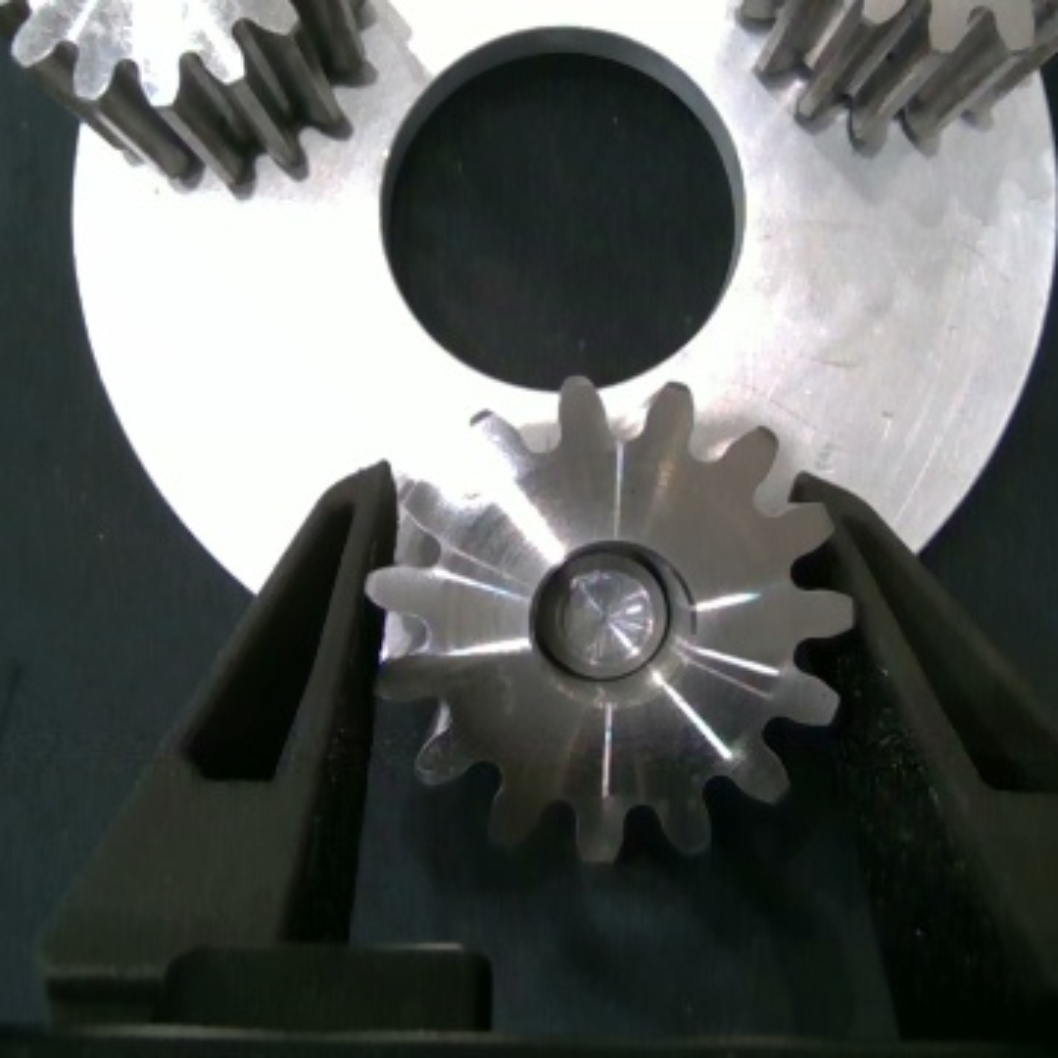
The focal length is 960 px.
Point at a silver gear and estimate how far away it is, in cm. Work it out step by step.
Pixel: (606, 612)
Edges: (591, 387), (628, 812)
Size in the image = √((628 - 591)² + (812 - 387)²) = 427 px
Actual size ≈ 4.4 cm
Depth = focal length · actual size / size in the image = 960 · 4.4 / 427 = 9.9 cm
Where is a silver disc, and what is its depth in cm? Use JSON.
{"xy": [280, 377], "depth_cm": 13.5}
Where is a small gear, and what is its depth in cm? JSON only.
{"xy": [195, 77], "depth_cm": 11.0}
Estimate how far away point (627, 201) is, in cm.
14.1
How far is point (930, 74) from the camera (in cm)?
11.7
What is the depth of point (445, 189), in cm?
14.0
